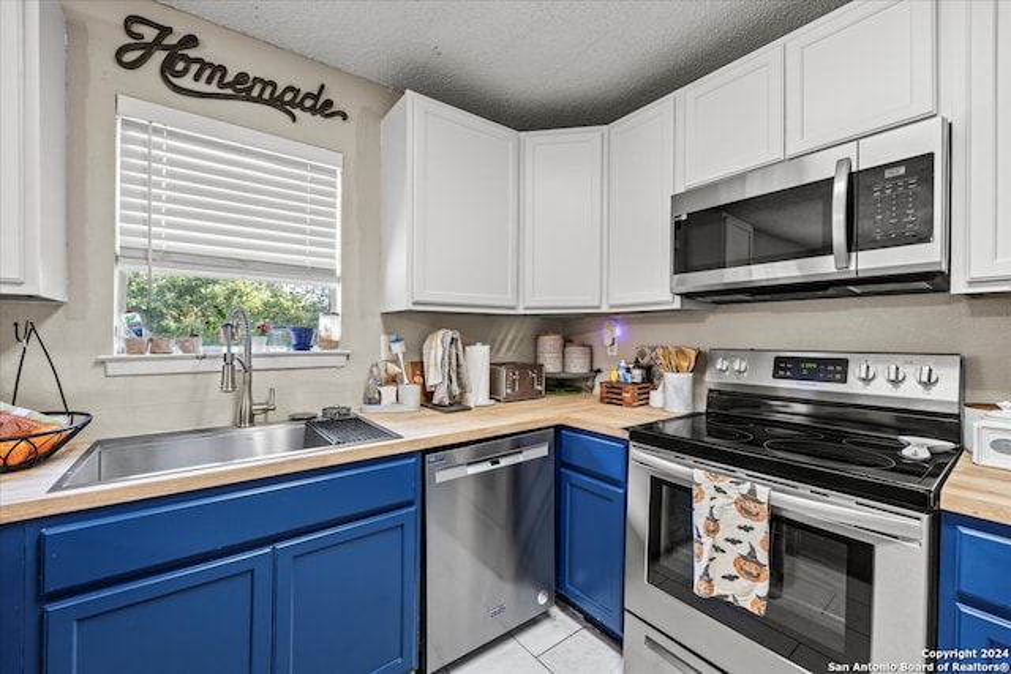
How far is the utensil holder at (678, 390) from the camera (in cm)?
211.3
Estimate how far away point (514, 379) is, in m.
2.406
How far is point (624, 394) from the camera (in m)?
2.287
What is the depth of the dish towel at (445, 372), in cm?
219.5
